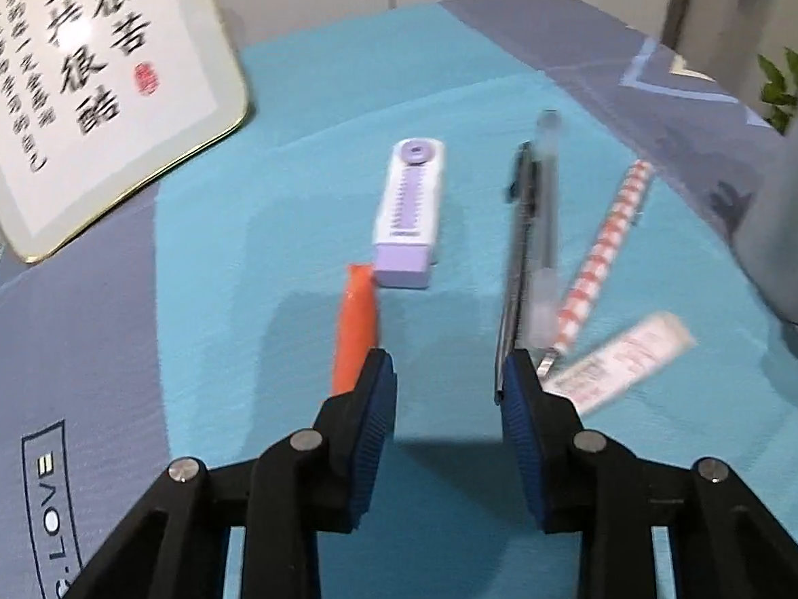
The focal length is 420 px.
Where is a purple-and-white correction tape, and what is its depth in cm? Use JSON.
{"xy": [408, 214], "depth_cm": 15.8}
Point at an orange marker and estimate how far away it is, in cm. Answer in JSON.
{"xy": [355, 326], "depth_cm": 13.3}
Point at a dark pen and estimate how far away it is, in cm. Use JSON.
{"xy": [519, 256], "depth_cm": 16.3}
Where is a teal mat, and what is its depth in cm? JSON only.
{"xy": [289, 119], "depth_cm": 22.6}
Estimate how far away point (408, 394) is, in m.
0.130
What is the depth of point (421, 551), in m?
0.098
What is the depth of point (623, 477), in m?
0.065
